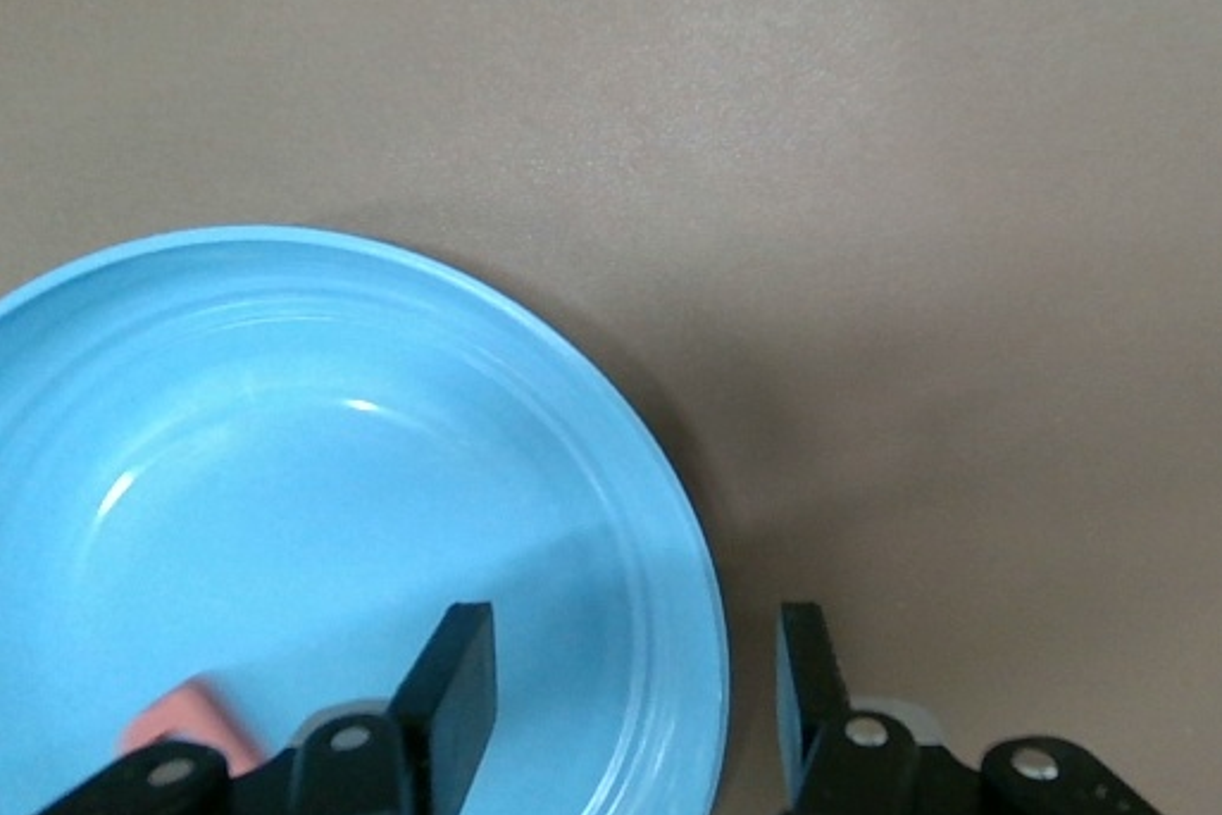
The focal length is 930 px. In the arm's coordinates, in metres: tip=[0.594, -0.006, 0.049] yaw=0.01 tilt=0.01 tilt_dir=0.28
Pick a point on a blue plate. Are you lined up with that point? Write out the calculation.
Blue plate: at (279, 434)
Spot straight below the gripper: (643, 564)
Gap right in the image ≈ -0.083 m
Gap up in the image ≈ 0.030 m
Image right, in the arm's axes = (cos(yaw), sin(yaw)) = (cos(0.01), sin(0.01)) = (1.000, 0.010)
Image up, in the arm's axes = (-sin(yaw), cos(yaw)) = (-0.010, 1.000)
Move = gap right * image right + gap up * image up = -0.083 * (1.000, 0.010) + 0.030 * (-0.010, 1.000) = (-0.083, 0.029) m
Goal = tip + move = (0.594, -0.006) + (-0.083, 0.029) = (0.511, 0.023) m
Distance to move = sqrt((-0.083)^2 + 0.029^2) = 0.088 m
Lined up (within 0.02 m)? 0.088 >= 0.02, so no
